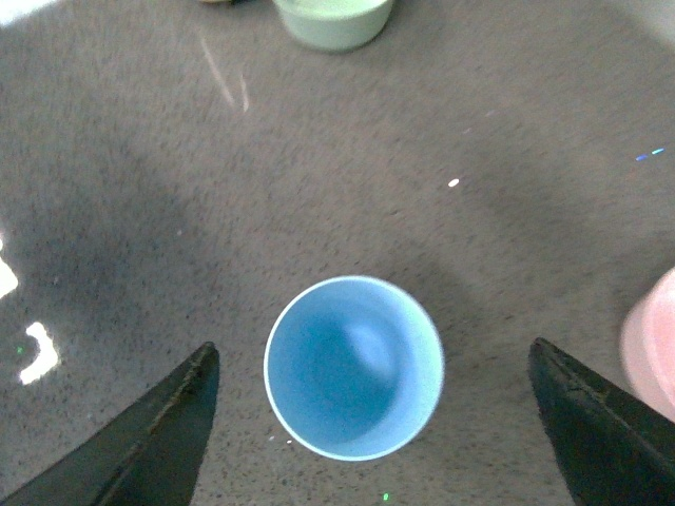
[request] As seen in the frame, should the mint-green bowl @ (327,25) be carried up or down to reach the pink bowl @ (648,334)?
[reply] down
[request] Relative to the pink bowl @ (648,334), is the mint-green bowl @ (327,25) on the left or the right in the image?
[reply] left
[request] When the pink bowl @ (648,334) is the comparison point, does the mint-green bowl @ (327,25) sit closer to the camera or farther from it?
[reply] farther
